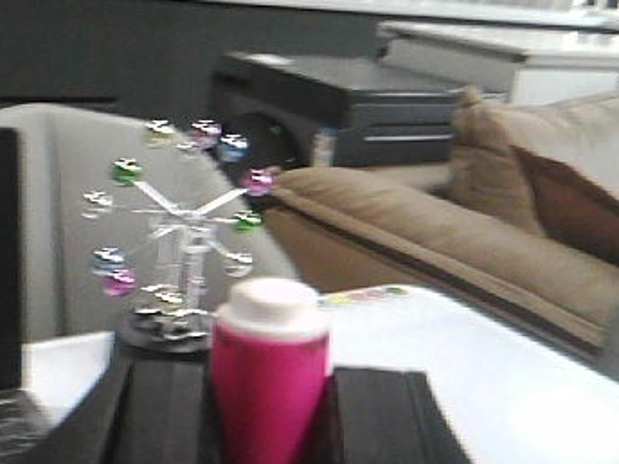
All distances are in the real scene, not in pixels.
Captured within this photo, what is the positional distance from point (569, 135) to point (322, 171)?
1.762 ft

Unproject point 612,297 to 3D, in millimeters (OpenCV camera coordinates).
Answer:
(435, 95, 1299)

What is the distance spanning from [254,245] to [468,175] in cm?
93.1

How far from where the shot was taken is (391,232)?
158.0 centimetres

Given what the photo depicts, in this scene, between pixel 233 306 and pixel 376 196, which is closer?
pixel 233 306

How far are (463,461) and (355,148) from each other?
6.188 feet

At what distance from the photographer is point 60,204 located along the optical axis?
3.161 feet

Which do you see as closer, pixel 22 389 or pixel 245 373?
pixel 245 373

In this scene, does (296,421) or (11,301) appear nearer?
(296,421)

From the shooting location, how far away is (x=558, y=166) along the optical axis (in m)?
1.50

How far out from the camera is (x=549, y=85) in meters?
2.30

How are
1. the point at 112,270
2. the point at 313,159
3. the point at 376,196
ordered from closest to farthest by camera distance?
the point at 112,270, the point at 376,196, the point at 313,159

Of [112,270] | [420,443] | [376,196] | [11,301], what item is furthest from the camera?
[376,196]

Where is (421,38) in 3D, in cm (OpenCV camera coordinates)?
(31.5, -54.4, 250.3)

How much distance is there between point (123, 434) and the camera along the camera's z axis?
0.316 feet

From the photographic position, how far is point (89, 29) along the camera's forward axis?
323.8 centimetres

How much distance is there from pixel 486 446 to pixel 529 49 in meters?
1.71

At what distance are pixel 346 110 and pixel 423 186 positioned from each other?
0.23 m

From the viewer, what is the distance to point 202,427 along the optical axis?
0.329ft

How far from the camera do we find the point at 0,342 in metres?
0.65

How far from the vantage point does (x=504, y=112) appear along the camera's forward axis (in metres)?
1.82

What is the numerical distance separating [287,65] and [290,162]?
29.6cm

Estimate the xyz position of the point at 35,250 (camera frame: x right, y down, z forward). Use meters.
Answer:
(-0.295, 0.020, 0.937)
